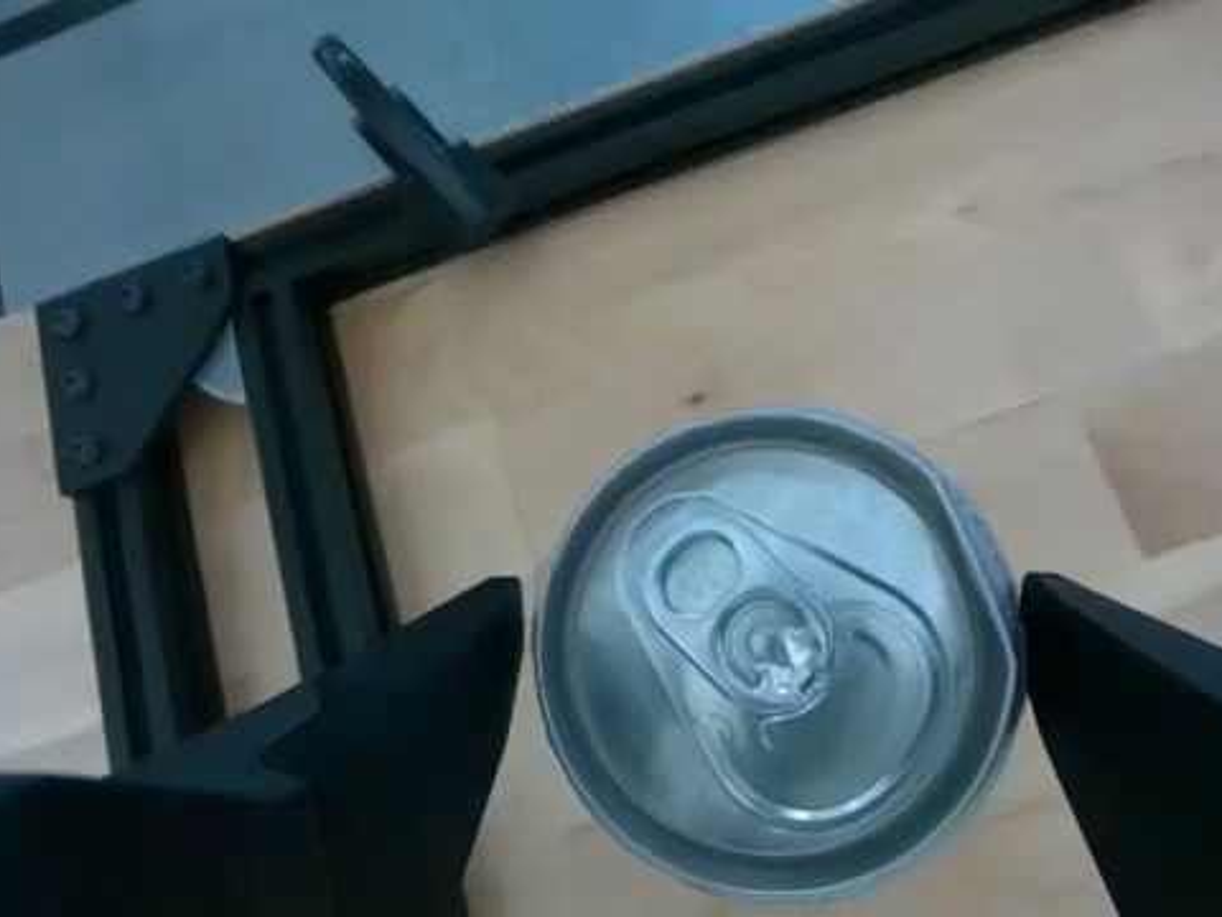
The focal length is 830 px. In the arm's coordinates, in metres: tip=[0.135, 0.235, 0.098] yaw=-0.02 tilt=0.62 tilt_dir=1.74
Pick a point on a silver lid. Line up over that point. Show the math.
Silver lid: pixel (770, 648)
Spot straight below the gripper: (755, 611)
Error right in the picture ~ 0.002 m
Error up in the picture ~ -0.006 m
Picture right, in the arm's axes = (cos(yaw), sin(yaw)) = (cos(-0.02), sin(-0.02)) = (1.000, -0.020)
Picture up, in the arm's axes = (-sin(yaw), cos(yaw)) = (0.020, 1.000)
Move = error right * picture right + error up * picture up = 0.002 * (1.000, -0.020) + (-0.006) * (0.020, 1.000) = (0.002, -0.006) m
Goal = tip + move = (0.135, 0.235) + (0.002, -0.006) = (0.137, 0.229) m
Distance to move = sqrt(0.002**2 + (-0.006)**2) = 0.006 m
Lined up before the move (within 0.02 m)? 0.006 < 0.02, so yes
